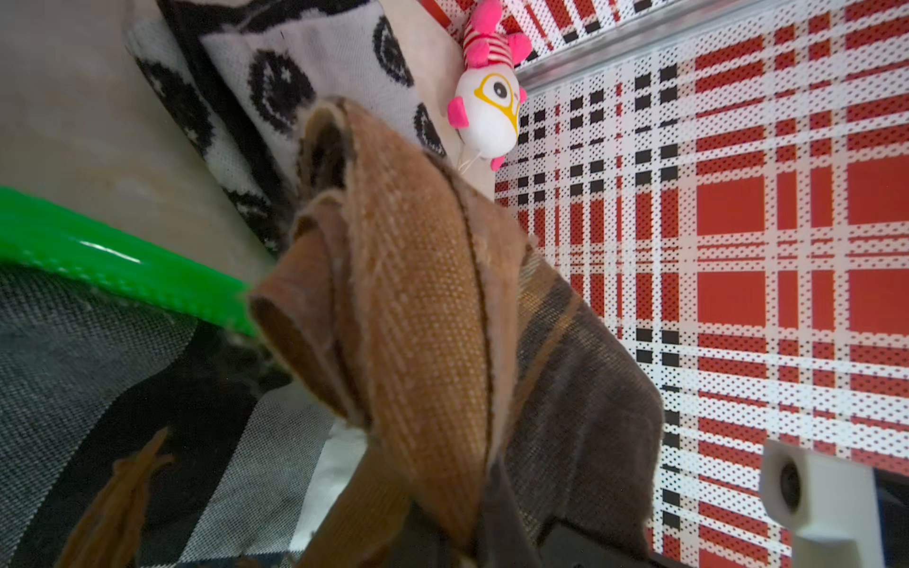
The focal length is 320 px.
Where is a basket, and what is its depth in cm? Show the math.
Pixel: (123, 260)
Opposite edges: (118, 294), (135, 236)
Span in pixels = √((135 − 118)² + (294 − 236)²) = 60 px
Actual span ≈ 2.8 cm
Depth = focal length × actual span ÷ span in pixels = 320 × 2.8 ÷ 60 = 14.9 cm
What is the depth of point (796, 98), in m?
0.40
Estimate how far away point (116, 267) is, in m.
0.14
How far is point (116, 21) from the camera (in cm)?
20.5
